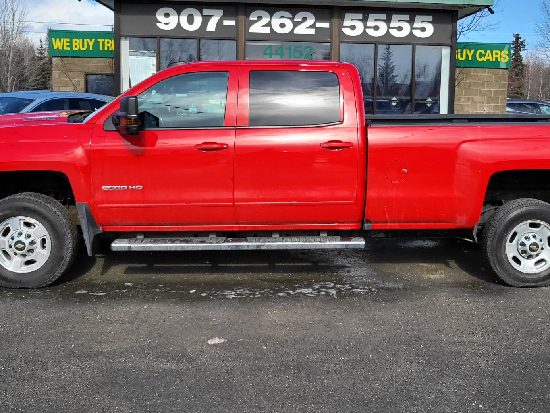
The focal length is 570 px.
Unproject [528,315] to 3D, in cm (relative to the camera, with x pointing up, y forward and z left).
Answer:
(-87, 447, -202)

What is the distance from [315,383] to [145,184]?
7.86ft

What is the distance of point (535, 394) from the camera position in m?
3.27

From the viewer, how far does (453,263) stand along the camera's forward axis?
234 inches

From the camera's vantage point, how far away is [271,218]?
16.6 feet

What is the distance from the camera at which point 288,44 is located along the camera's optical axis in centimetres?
1441

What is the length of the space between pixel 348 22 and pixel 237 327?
11.7 meters

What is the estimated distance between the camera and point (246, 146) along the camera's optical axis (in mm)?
4903

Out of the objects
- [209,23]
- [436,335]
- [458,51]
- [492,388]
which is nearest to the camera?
[492,388]

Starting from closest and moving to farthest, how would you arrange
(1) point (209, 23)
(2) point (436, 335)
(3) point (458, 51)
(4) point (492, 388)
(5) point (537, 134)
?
(4) point (492, 388)
(2) point (436, 335)
(5) point (537, 134)
(1) point (209, 23)
(3) point (458, 51)

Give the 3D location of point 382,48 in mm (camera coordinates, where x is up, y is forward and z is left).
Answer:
(4148, 14543, -2822)

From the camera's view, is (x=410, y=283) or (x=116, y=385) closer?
(x=116, y=385)

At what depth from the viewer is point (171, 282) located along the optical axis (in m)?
5.36

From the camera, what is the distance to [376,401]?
3.24 meters

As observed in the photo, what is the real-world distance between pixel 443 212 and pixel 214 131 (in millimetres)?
2165

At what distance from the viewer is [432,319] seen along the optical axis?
14.4 feet

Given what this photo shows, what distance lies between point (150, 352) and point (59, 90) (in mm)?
17600

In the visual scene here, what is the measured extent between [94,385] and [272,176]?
2.22 m

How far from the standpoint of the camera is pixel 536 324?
14.1 ft

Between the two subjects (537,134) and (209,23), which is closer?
(537,134)

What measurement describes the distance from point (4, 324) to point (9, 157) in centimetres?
141

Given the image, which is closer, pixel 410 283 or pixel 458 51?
pixel 410 283

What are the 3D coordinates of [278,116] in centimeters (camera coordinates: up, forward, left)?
(80, 500, -4)
